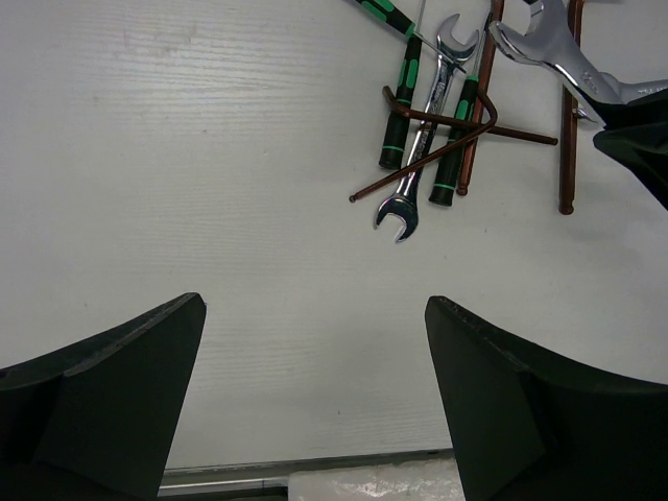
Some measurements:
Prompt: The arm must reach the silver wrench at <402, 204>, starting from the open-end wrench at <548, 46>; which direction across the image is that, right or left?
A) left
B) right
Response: A

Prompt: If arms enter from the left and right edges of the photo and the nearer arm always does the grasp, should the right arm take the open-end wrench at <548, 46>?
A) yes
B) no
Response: A

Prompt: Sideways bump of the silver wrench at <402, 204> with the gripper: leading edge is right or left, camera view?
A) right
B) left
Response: A

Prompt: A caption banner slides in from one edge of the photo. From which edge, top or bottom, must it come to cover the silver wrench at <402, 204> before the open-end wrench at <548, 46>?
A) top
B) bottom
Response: B

